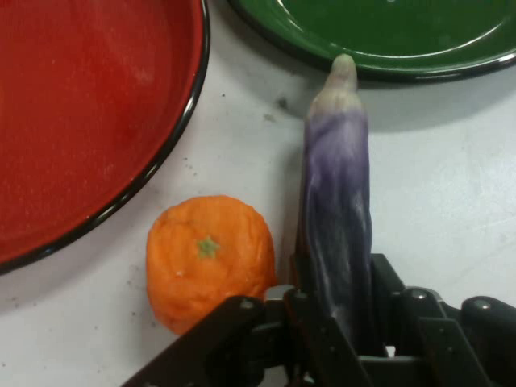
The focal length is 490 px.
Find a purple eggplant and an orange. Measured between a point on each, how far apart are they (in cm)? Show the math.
Purple eggplant: pixel (337, 201), depth ~ 17.8 cm
Orange: pixel (210, 258), depth ~ 18.9 cm
Gap in the image plane ~ 5.3 cm
Depth gap = 18.9 - 17.8 = 1.1 cm
Distance = sqrt(gap in the image plane**2 + depth gap**2) = sqrt(5.3**2 + 1.1**2) = 5.4 cm
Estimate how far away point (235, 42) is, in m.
0.28
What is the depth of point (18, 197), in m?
0.25
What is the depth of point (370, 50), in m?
0.27
